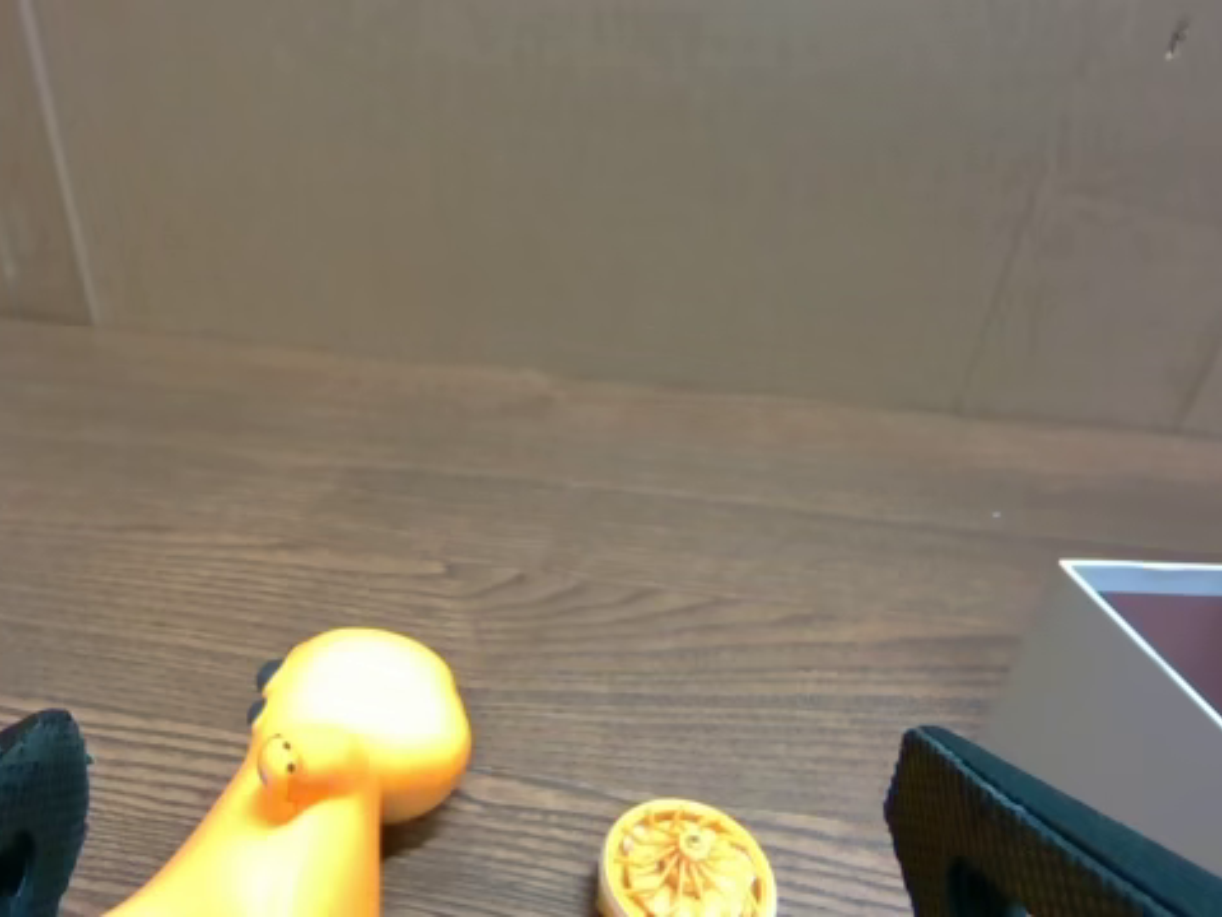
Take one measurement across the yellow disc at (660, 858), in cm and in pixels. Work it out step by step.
Real size ≈ 4.9 cm
Endpoints: (602, 858), (765, 858)
Size in pixels = 765 − 602 = 163 px
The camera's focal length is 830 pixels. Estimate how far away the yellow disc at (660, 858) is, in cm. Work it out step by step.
Distance = focal length × real size ÷ size in pixels = 830 × 4.9 ÷ 163 = 25.0 cm
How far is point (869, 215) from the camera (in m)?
0.529
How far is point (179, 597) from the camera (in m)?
0.381
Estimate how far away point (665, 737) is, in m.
0.319
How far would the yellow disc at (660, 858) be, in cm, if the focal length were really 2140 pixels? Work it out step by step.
Distance = focal length × real size ÷ size in pixels = 2140 × 4.9 ÷ 163 = 64.3 cm
